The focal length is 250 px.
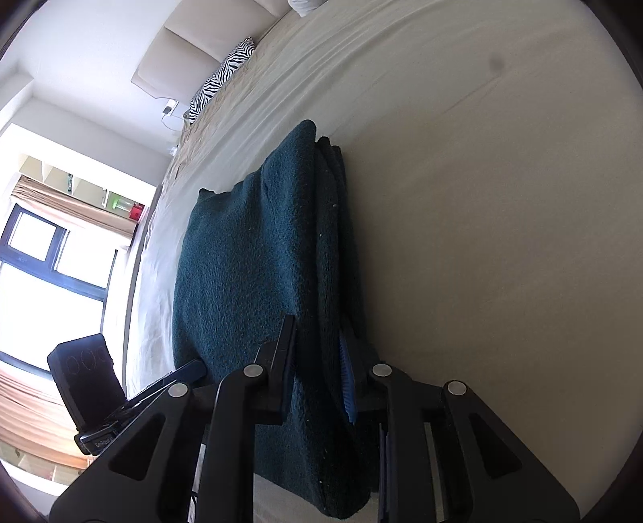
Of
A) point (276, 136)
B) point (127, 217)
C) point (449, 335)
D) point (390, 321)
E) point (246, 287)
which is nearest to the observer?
point (449, 335)

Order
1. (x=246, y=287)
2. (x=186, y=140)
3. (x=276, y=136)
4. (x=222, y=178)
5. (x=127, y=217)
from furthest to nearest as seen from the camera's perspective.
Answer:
1. (x=127, y=217)
2. (x=186, y=140)
3. (x=222, y=178)
4. (x=276, y=136)
5. (x=246, y=287)

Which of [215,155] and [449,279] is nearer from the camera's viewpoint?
[449,279]

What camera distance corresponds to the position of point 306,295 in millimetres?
128

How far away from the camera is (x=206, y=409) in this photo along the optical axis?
0.215 ft

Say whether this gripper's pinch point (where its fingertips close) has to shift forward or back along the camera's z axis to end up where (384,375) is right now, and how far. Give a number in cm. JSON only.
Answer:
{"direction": "back", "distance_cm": 5.3}

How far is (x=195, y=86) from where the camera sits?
4.103 feet

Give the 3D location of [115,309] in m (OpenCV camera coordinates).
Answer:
(-1.950, 0.500, 1.831)

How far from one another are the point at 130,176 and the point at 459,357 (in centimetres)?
237.3

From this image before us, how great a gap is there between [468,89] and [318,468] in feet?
0.88

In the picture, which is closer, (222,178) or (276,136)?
(276,136)

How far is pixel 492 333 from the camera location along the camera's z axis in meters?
0.09

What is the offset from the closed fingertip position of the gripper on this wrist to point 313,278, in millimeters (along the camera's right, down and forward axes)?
(-2, -26, 3)

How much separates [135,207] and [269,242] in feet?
8.67

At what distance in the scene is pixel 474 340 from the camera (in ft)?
0.33

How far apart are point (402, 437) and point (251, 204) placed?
0.21m

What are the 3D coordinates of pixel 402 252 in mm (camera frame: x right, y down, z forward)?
(53, -4, 142)

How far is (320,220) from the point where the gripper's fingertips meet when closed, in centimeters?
6.2

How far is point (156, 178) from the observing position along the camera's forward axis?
1809 millimetres

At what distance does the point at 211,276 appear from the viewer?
222mm

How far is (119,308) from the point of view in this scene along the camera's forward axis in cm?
168.3

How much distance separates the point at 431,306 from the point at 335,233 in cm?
6.8

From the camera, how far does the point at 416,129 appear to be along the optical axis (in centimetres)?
15.7

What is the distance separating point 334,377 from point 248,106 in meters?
0.57

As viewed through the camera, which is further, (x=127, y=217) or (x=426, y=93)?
(x=127, y=217)

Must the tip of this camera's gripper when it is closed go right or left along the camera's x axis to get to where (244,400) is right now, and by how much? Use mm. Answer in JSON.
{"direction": "left", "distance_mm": 22}

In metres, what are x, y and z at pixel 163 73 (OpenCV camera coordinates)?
(-1.038, -1.279, 1.110)
